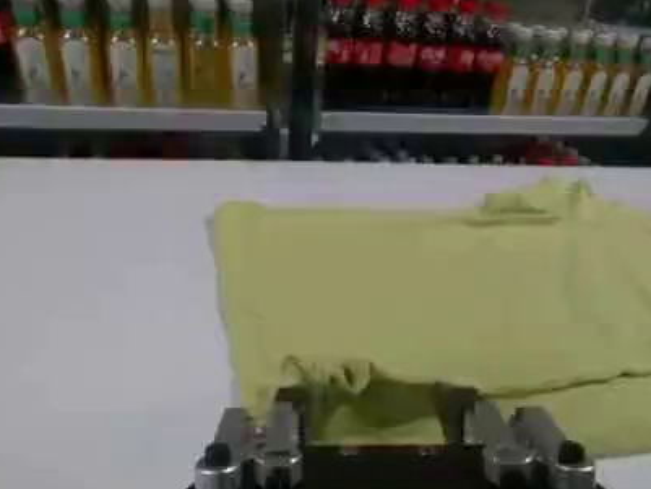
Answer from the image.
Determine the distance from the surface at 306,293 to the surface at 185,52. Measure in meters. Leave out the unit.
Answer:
0.800
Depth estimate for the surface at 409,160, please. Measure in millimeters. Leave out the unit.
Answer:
1303
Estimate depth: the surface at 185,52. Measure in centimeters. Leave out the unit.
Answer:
102.3
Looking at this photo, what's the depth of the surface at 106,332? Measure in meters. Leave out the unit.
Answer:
0.313
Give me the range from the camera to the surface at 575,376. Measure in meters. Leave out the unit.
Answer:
0.304
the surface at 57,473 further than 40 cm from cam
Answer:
No.
